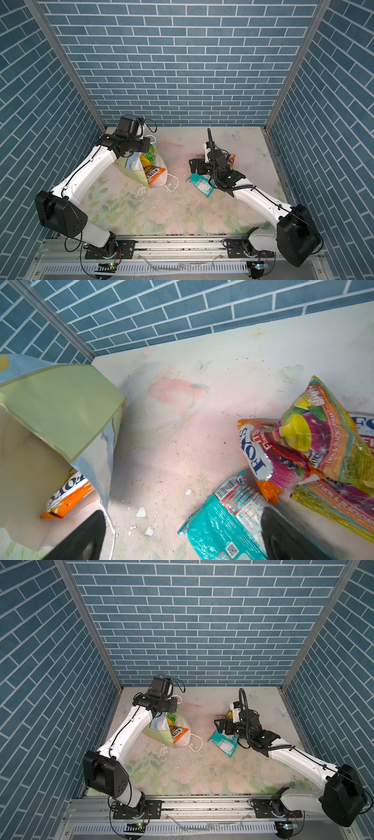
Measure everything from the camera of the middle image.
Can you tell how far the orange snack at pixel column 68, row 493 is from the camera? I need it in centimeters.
roughly 23.2 centimeters

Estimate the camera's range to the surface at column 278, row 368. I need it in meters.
roughly 0.332 meters

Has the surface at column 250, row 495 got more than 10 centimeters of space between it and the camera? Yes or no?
yes

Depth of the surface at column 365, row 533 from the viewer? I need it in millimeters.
roughly 174 millimeters

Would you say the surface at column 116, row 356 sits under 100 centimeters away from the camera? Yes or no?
yes

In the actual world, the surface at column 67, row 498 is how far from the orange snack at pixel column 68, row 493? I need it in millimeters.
roughly 8 millimeters

